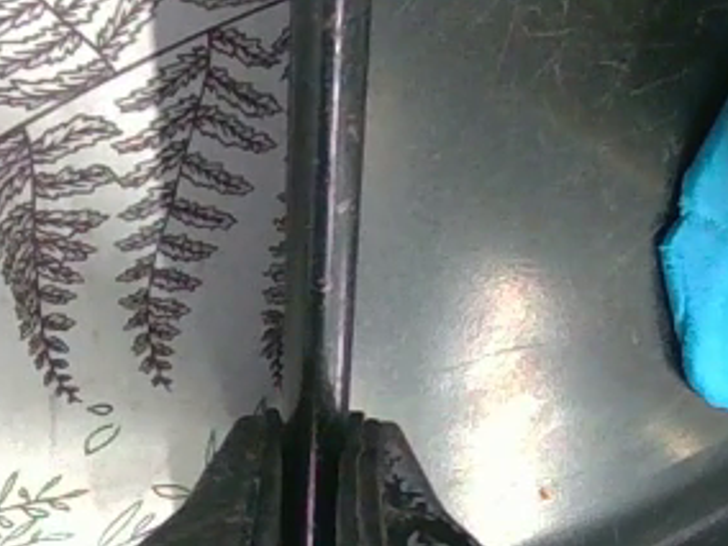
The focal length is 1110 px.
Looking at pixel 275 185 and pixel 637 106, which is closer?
pixel 275 185

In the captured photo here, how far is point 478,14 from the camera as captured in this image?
0.470ft

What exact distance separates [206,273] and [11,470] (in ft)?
0.111

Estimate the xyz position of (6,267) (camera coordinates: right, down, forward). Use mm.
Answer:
(-39, -1, 120)

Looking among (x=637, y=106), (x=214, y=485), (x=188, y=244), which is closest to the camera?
(x=214, y=485)

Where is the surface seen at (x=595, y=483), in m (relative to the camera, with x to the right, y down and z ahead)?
(0.045, 0.041, 0.214)

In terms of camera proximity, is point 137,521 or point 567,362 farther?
point 567,362

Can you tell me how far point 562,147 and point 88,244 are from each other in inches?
2.92

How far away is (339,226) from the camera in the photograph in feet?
0.406

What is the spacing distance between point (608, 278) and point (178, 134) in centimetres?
8.8

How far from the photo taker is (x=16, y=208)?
0.118 meters

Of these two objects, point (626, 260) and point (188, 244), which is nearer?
point (188, 244)

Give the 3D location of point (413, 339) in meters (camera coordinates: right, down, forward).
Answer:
(0.007, 0.010, 0.164)

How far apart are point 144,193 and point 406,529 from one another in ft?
0.169

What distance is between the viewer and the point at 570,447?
203 millimetres

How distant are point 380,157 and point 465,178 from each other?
1.7cm

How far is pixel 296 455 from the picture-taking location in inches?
4.99

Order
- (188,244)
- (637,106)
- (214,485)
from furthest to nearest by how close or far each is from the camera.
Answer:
(637,106), (188,244), (214,485)

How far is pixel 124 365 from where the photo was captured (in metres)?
0.135

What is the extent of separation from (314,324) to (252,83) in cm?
2.9

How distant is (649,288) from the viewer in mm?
196

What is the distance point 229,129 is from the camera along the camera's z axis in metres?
0.130

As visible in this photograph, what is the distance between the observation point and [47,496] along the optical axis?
13.7cm
